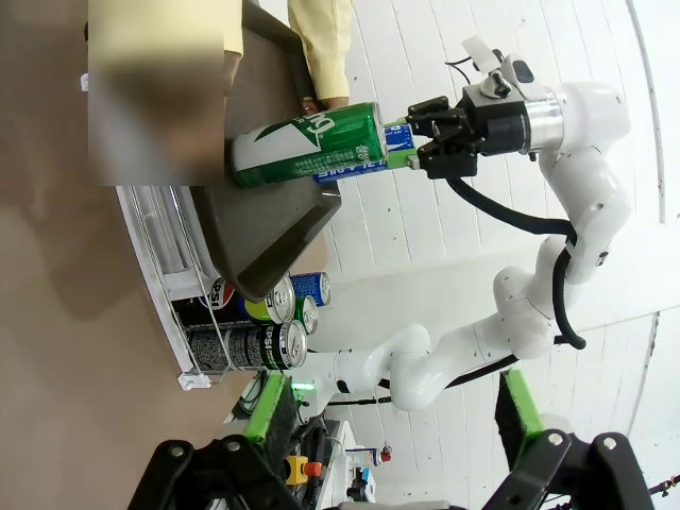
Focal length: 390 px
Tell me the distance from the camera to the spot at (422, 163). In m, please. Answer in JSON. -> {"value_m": 0.44}
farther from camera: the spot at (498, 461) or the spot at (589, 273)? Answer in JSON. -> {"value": "spot at (498, 461)"}
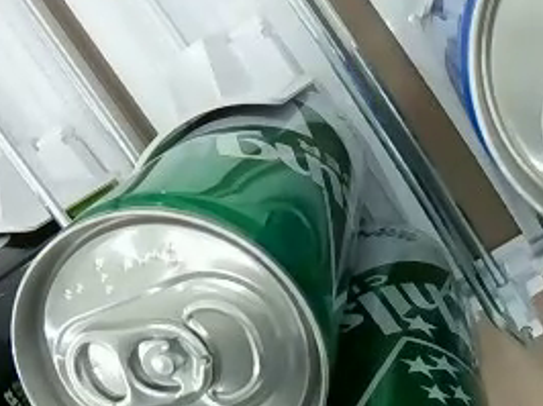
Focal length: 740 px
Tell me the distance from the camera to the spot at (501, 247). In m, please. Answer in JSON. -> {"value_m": 0.24}
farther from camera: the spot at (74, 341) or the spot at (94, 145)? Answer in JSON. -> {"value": "spot at (94, 145)"}
